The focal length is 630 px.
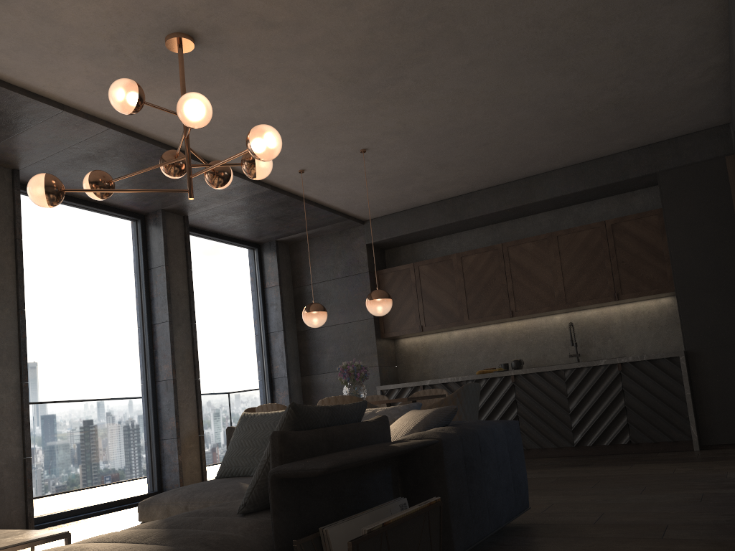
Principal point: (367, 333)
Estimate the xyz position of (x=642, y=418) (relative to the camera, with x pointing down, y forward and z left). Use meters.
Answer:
(0.83, 6.21, -2.69)

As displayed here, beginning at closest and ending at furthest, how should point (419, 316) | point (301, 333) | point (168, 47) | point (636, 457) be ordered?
point (168, 47)
point (636, 457)
point (419, 316)
point (301, 333)

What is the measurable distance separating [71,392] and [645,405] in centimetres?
545

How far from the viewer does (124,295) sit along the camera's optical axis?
648cm

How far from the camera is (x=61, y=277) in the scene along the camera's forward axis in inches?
232

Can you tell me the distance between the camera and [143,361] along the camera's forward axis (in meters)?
6.57

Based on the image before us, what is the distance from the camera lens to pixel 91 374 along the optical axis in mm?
6013

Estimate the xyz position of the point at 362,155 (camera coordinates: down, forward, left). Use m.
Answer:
(-1.67, 5.93, 0.04)

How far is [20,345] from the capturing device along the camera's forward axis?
516cm

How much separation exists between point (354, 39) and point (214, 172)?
1.24 metres

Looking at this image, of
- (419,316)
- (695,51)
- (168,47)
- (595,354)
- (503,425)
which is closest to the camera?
(503,425)

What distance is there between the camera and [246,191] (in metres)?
6.44

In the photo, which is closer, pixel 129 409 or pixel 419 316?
pixel 129 409

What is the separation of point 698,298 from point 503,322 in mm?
2159

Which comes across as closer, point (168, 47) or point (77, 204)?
point (168, 47)

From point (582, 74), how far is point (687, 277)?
2.45 metres

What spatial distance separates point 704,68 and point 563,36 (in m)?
1.45

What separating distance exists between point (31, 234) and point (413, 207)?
415cm

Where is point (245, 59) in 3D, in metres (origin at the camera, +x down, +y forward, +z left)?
(-1.79, 4.14, 0.80)

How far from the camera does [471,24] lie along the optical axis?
4009 mm

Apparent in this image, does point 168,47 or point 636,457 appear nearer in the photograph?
point 168,47

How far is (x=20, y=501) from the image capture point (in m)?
5.00

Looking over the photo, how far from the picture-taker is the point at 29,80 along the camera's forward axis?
413cm
